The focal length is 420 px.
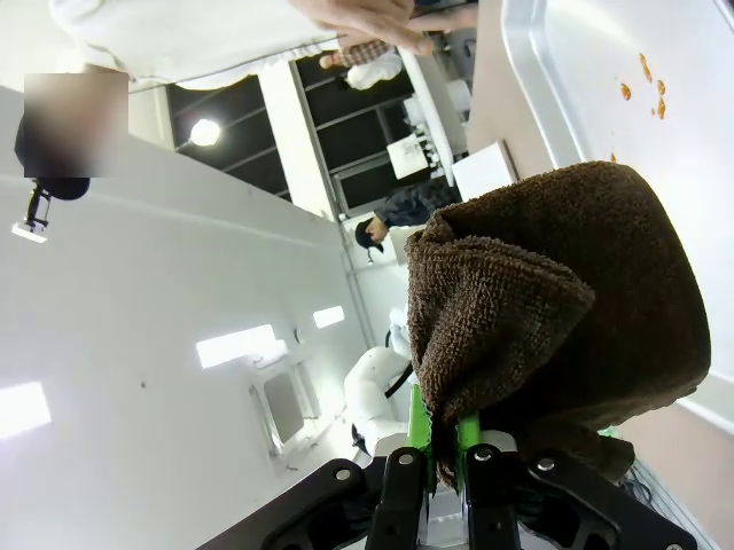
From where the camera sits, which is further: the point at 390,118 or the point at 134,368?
the point at 390,118

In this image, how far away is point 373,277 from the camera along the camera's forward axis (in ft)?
20.019

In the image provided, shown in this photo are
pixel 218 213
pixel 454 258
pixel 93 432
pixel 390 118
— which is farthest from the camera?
pixel 390 118

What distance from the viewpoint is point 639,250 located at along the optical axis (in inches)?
4.37

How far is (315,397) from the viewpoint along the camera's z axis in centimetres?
382.3

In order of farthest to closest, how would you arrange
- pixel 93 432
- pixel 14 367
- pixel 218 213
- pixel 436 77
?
pixel 218 213, pixel 436 77, pixel 93 432, pixel 14 367

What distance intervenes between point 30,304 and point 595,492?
1982 millimetres

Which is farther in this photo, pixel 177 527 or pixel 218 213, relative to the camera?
pixel 218 213

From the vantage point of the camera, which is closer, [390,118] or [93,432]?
[93,432]

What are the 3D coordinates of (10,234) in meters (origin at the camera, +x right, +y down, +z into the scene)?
(-1.517, -0.231, 1.347)

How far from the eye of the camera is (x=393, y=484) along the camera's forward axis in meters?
0.089

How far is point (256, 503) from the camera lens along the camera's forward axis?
2.453 m

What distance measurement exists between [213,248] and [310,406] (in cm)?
163.9

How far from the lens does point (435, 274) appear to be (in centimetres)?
11.5

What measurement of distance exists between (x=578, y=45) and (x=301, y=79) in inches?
261.89

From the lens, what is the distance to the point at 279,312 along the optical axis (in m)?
3.715

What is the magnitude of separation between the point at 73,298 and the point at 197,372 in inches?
37.79

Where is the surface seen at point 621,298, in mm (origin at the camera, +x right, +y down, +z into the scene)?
(82, 3, 114)

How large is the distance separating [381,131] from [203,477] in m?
5.480

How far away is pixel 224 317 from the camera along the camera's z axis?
288.5 cm

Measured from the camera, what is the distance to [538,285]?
0.101 m

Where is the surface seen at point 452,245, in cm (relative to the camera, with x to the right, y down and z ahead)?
(2.6, -1.2, 11.5)

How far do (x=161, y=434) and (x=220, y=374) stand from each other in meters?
0.731
